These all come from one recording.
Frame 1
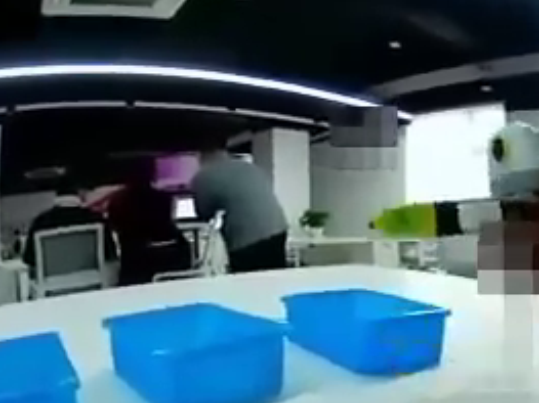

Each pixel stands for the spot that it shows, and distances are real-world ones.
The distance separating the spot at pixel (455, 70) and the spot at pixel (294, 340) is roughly 4.4 meters.
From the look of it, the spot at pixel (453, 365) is 0.4 meters from the camera.
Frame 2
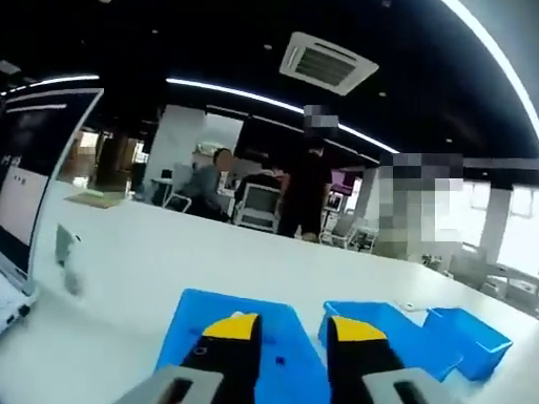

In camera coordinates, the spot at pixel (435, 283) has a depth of 0.7 meters.
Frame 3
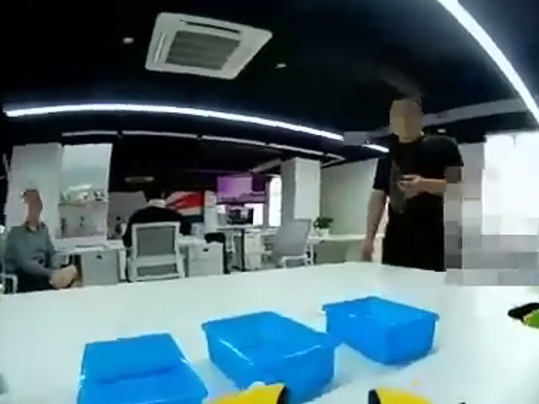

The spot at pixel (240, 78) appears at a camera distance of 3.2 meters.
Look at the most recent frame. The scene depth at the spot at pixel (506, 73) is 2.1 meters.
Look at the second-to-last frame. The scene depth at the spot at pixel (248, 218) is 2.6 meters.
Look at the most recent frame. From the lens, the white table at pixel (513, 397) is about 0.2 meters away.
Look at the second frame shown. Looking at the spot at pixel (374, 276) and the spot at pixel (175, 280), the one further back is the spot at pixel (374, 276).
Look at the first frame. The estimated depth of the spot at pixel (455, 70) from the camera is 4.1 meters.
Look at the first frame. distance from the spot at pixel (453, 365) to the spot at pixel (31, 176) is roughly 4.9 meters
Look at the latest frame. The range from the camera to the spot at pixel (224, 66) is 2.6 meters.
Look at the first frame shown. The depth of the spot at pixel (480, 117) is 4.6 meters.
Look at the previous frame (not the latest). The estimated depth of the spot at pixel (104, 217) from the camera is 0.5 meters.
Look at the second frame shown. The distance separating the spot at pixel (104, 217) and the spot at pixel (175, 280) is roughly 0.4 meters.
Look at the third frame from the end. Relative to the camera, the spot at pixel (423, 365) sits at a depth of 0.4 meters.
